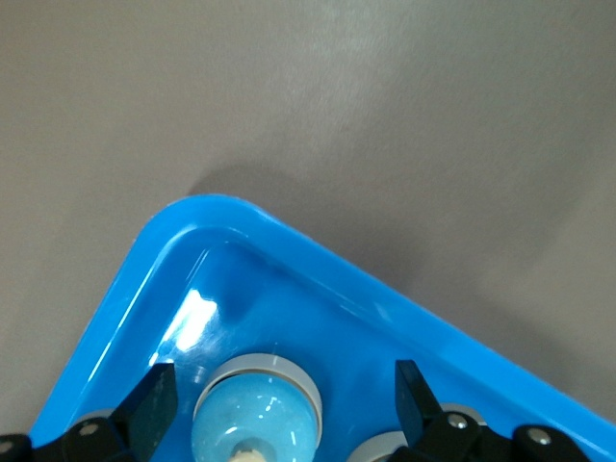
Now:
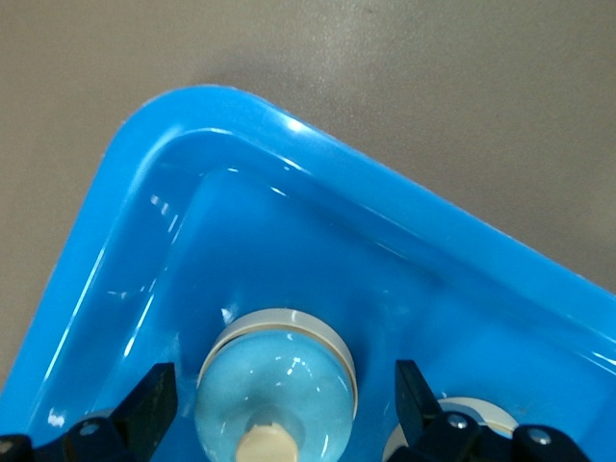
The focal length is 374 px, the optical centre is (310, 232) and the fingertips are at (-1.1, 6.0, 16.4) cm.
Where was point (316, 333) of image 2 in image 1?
[291, 377]
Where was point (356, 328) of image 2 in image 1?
[324, 371]
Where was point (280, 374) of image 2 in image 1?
[260, 410]
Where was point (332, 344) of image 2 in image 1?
[303, 386]
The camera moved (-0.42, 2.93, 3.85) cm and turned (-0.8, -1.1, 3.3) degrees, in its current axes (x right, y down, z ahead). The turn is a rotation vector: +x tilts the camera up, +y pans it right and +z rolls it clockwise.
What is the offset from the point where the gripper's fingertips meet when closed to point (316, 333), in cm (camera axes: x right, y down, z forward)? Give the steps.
Match in image 1: (291, 377)
Lens distortion: small
Without the rotation = (291, 377) rotated by (0.8, 1.1, -3.3) degrees = (306, 372)
Parallax in y = 372 − 333 = 39 px
Pixels from centre = 372 − 232 = 140 px
Depth = (focal length × move down − pixels from centre × move ahead) ÷ parallax = (374 × 2.93 − 140 × 3.85) ÷ 39 = (1095.82 − 539) ÷ 39 = 556.82 ÷ 39 = 14.3 cm
Right of the camera = (x − centre x) × depth ÷ focal length = (316 − 310) × 14.3 ÷ 374 = 0.2 cm
Down from the camera = (y − centre y) × depth ÷ focal length = (333 − 232) × 14.3 ÷ 374 = 3.9 cm
From the fingertips = (right, down, depth) − fingertips = (0.2, 3.9, 14.3) − (-1.1, 6.0, 16.4) = (1.3, -2.1, -2.1) cm
Between the fingers? no
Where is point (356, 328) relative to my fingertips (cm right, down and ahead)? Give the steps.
Match in image 1: (324, 371)
Lens distortion: small
Without the rotation = (324, 371) rotated by (0.8, 1.1, -3.3) degrees = (339, 364)
Parallax in y = 364 − 328 = 36 px
Pixels from centre = 364 − 232 = 132 px
Depth = (focal length × move down − pixels from centre × move ahead) ÷ parallax = (374 × 2.93 − 132 × 3.85) ÷ 36 = (1095.82 − 508.2) ÷ 36 = 587.62 ÷ 36 = 16.3 cm
Right of the camera = (x − centre x) × depth ÷ focal length = (356 − 310) × 16.3 ÷ 374 = 2.0 cm
Down from the camera = (y − centre y) × depth ÷ focal length = (328 − 232) × 16.3 ÷ 374 = 4.2 cm
From the fingertips = (right, down, depth) − fingertips = (2.0, 4.2, 16.3) − (-1.1, 6.0, 16.4) = (3.1, -1.8, -0.1) cm
Between the fingers? maybe
